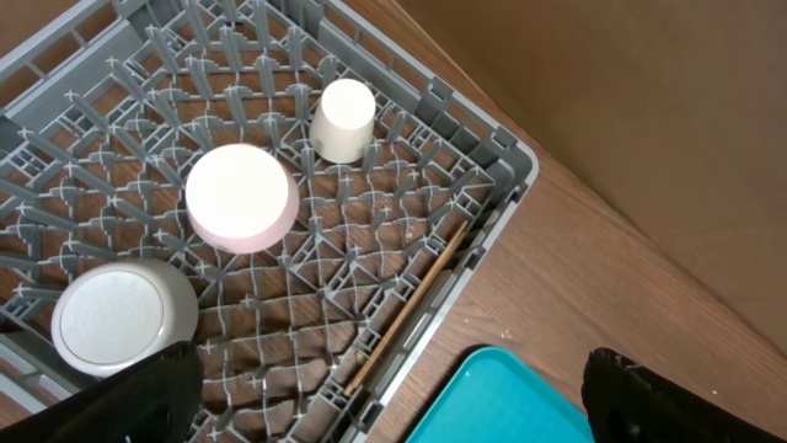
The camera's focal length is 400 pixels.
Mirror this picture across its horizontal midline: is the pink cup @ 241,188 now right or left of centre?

left

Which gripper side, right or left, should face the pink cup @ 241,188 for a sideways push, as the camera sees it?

left

